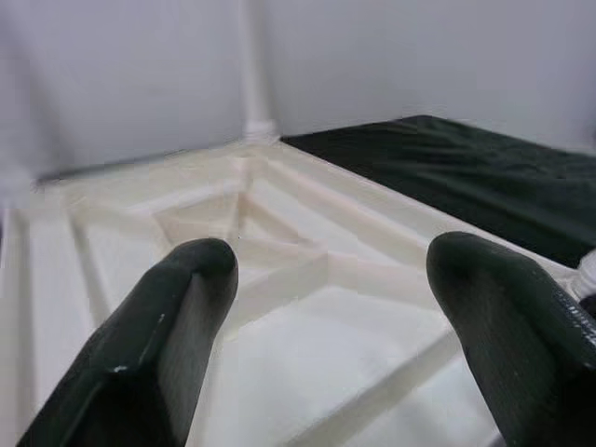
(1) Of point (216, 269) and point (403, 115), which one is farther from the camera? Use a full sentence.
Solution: As for point (403, 115) and point (216, 269), the farther away is point (403, 115).
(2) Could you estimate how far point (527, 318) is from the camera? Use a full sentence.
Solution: The z-distance from the camera to point (527, 318) is 6.4 cm.
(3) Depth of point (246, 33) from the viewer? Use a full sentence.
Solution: Point (246, 33) lies at roughly 51.3 cm from the camera.
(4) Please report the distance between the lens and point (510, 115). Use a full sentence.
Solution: The distance between the camera and point (510, 115) comes out to 83.8 cm.
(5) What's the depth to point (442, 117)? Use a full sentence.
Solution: Point (442, 117) is at a depth of 81.1 cm.
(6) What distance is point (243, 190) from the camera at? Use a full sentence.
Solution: The camera is separated from point (243, 190) by 49.0 cm.
